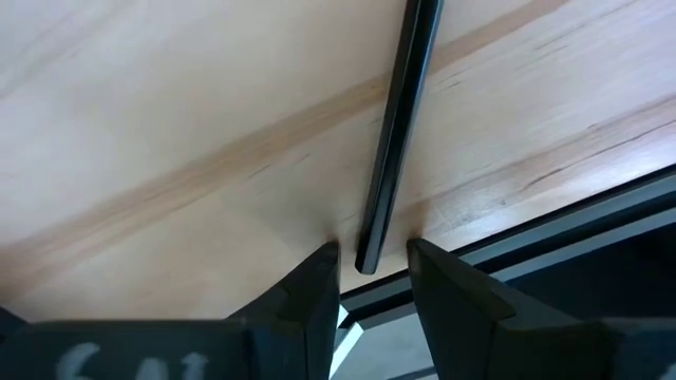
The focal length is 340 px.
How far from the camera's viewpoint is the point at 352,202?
0.088 metres

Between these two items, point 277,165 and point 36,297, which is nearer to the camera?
point 277,165

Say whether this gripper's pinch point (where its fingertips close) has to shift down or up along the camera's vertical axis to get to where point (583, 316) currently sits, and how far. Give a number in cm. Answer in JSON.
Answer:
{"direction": "down", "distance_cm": 2.1}

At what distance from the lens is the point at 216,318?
0.377 feet

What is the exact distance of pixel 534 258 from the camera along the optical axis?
0.328 ft

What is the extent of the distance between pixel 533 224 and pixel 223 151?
0.086m

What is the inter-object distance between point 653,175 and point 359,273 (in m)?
0.084

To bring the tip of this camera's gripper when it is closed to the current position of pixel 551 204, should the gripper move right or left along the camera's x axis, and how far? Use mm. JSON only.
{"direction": "right", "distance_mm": 49}

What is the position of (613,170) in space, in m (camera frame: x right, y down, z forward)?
(0.072, -0.006, 0.090)

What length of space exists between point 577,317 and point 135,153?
0.138 m

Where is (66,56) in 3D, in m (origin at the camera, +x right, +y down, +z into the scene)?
(-0.060, -0.030, 0.074)

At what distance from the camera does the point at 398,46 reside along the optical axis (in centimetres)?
7.2

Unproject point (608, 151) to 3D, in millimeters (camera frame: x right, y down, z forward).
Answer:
(68, -11, 86)

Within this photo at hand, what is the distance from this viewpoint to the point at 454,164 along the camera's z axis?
0.087 metres

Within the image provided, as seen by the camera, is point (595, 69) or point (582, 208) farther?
point (582, 208)

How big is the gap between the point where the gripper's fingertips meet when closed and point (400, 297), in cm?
1.7

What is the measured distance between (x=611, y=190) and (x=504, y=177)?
0.031 meters

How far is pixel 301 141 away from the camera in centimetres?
8.0

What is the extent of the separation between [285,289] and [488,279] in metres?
0.044

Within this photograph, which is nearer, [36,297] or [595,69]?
[595,69]

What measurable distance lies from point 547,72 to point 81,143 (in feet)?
0.363

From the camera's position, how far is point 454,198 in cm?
9.3

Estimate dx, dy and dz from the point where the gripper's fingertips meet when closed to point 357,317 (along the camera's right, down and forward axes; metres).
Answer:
(-0.005, 0.022, 0.005)

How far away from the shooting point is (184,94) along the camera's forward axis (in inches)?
2.99

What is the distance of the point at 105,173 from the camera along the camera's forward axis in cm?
8.7
